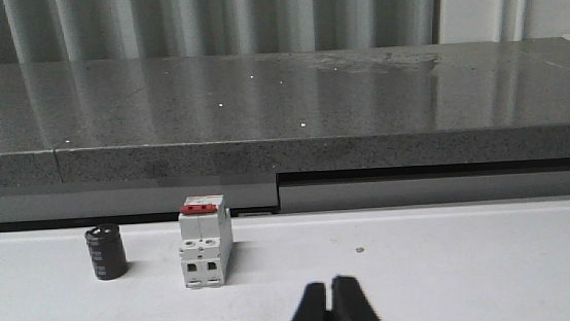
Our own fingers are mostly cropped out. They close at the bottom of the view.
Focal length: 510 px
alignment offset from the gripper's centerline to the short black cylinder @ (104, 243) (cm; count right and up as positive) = (-21.0, -14.8)
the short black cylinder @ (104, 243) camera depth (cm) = 47.0
